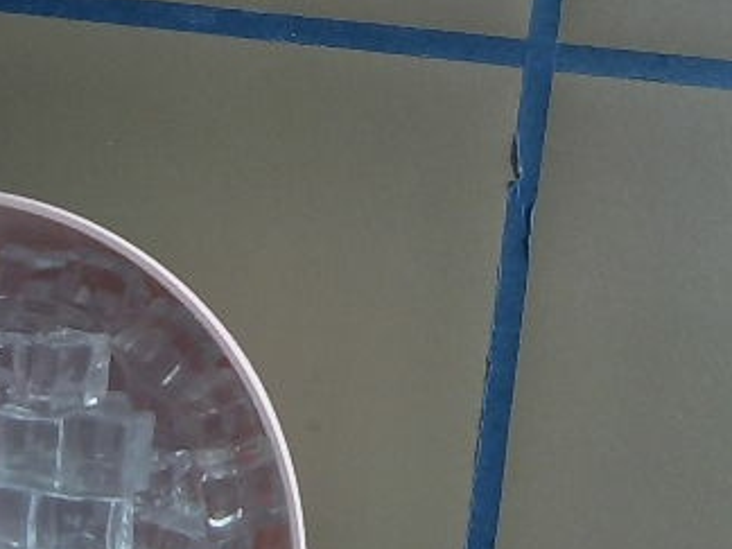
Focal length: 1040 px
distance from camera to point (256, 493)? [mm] 313 mm
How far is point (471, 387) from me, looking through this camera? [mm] 370 mm
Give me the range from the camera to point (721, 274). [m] 0.361 m
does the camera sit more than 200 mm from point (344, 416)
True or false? true
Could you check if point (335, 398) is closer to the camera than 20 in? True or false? true
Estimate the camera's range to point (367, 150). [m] 0.370 m
